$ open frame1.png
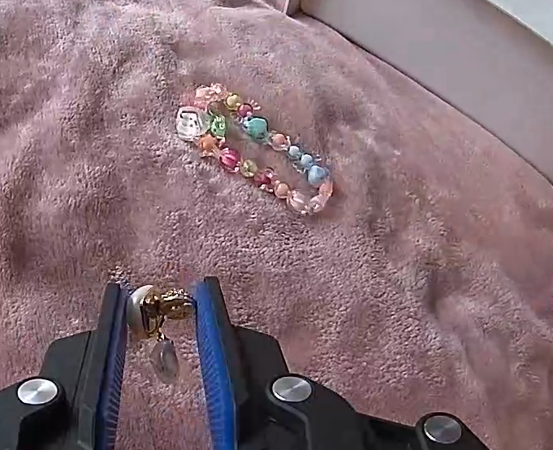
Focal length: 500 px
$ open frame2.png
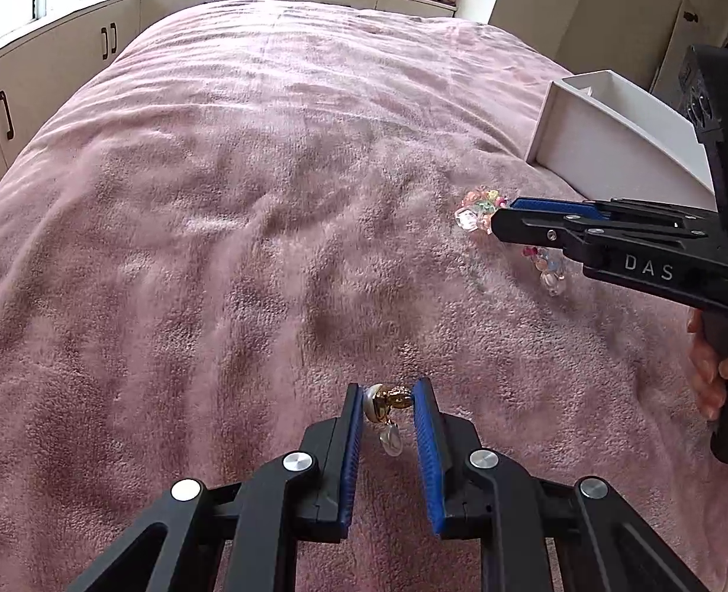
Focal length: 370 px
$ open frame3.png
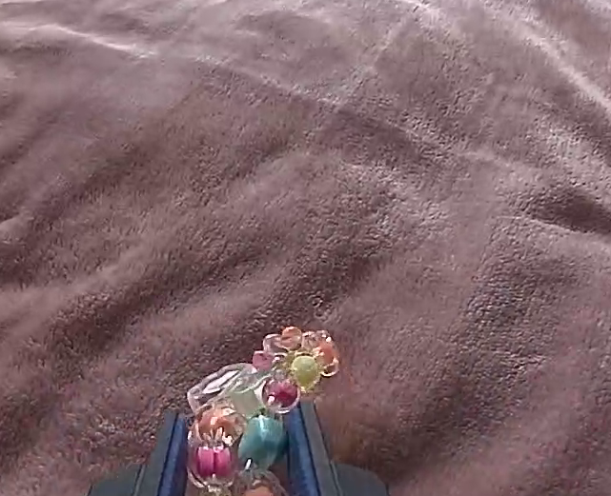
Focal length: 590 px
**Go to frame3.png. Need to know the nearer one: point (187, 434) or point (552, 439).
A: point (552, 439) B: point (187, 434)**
B

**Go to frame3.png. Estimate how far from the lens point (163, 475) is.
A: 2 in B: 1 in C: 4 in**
C

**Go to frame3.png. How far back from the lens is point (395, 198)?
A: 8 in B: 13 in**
A

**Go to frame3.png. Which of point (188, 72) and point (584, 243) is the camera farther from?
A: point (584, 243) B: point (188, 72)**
B

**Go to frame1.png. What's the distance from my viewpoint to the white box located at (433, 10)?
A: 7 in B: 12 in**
B

